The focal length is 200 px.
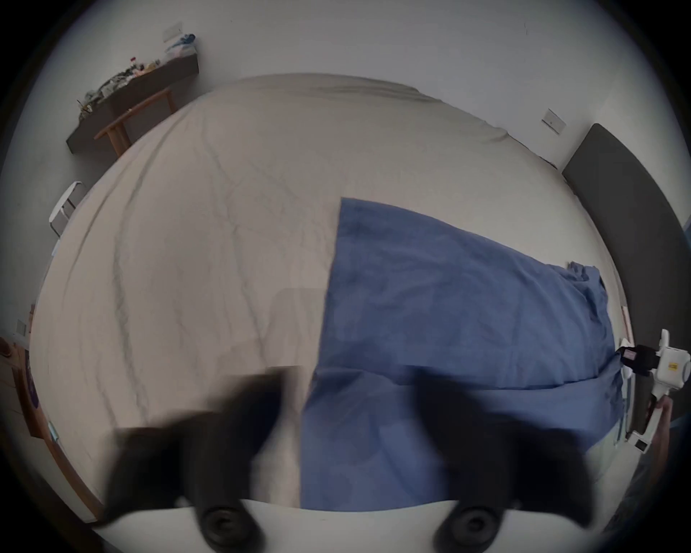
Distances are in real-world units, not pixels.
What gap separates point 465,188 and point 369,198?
0.176 m

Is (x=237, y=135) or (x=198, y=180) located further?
(x=237, y=135)

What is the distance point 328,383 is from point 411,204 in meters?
0.217

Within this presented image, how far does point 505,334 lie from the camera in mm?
167

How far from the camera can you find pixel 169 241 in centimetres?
18.3

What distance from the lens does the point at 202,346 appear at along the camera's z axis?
0.142 m

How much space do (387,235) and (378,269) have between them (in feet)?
0.140

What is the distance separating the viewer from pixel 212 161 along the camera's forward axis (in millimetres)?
255

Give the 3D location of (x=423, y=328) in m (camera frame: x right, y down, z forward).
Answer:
(0.067, 0.044, 0.167)

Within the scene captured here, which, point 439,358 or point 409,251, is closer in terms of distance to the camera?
point 439,358

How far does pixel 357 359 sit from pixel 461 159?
1.350ft

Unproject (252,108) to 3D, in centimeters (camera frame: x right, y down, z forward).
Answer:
(-24.6, -44.6, 38.0)

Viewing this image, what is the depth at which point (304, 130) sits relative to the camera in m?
0.312

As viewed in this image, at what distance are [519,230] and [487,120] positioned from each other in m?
0.755

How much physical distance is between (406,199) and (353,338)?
0.183 meters

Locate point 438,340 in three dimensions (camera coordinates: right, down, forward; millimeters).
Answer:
(81, 56, 162)

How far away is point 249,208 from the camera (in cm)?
21.1

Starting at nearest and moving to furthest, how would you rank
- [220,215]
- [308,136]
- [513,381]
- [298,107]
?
1. [513,381]
2. [220,215]
3. [308,136]
4. [298,107]

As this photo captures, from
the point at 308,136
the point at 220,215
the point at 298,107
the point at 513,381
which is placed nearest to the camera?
the point at 513,381

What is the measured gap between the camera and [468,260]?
20.2cm

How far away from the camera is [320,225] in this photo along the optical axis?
0.208 meters

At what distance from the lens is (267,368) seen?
0.468 ft

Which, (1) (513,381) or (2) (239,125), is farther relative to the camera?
(2) (239,125)
